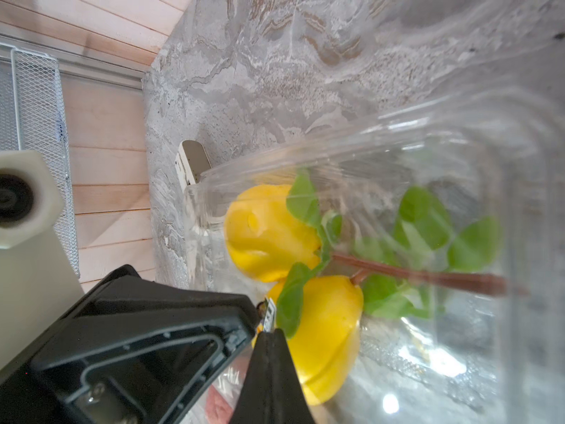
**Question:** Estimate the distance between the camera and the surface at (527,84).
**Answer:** 0.09 meters

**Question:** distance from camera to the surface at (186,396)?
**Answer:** 0.10 meters

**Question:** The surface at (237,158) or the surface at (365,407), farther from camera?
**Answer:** The surface at (237,158)

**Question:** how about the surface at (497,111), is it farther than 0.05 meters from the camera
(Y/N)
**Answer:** Y

